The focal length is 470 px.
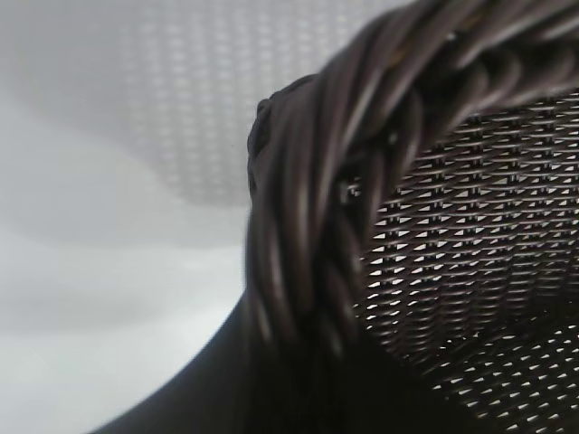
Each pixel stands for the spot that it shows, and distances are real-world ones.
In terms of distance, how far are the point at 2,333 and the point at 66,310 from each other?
32 mm

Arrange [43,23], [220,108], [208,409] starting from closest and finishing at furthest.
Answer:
[208,409], [43,23], [220,108]

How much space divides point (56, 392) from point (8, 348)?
3.8 cm

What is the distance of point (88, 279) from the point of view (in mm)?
253

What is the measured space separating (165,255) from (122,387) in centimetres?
8.6

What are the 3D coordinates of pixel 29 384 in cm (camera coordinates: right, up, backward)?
(-14.5, -9.8, -25.7)

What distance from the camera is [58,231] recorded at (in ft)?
0.79

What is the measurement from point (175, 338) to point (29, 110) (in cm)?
14.9

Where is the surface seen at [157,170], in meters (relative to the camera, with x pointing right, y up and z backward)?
(-0.073, 0.018, -0.248)

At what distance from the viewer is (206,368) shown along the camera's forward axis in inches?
3.10

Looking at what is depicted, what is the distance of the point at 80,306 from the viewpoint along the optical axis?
25.6cm

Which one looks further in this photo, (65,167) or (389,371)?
(65,167)

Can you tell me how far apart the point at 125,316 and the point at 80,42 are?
146 mm

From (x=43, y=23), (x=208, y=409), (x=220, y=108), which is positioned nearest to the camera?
(x=208, y=409)

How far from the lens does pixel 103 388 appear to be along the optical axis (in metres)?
0.27

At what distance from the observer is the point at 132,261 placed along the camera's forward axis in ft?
0.85

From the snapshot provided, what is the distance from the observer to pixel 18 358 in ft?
0.82

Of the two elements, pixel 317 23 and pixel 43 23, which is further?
pixel 317 23

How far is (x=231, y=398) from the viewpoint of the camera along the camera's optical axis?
6.9cm

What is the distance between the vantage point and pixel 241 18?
0.24 metres

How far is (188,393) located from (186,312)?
0.22 metres

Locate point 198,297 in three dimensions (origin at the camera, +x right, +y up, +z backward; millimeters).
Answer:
(-58, -56, -280)
